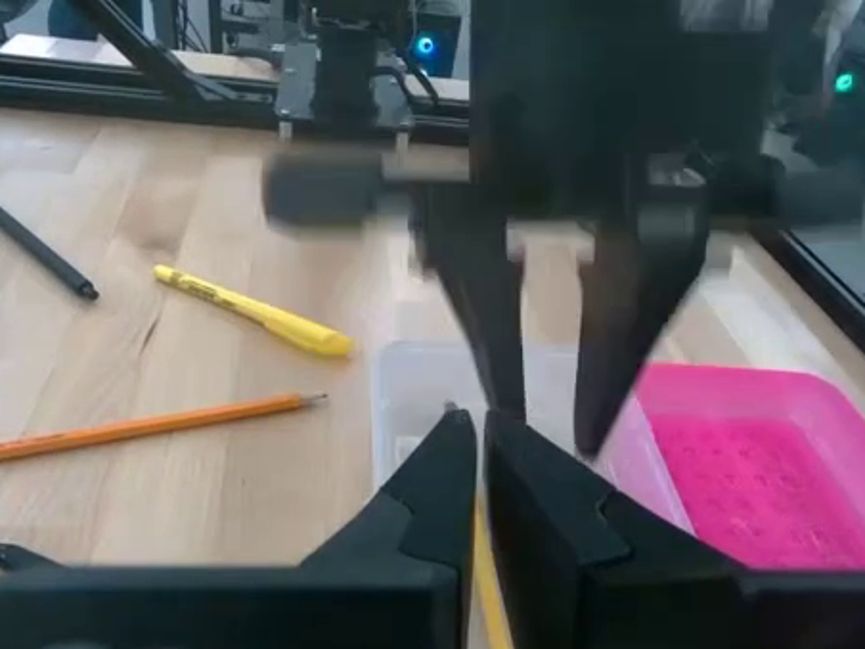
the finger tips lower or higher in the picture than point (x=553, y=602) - higher
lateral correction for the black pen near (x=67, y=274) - left
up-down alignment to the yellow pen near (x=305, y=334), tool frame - 65 millimeters down
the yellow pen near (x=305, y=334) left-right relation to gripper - left
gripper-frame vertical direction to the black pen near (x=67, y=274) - down
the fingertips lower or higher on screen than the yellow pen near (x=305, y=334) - lower
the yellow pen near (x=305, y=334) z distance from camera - 357 millimeters
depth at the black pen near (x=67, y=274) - 369 millimeters
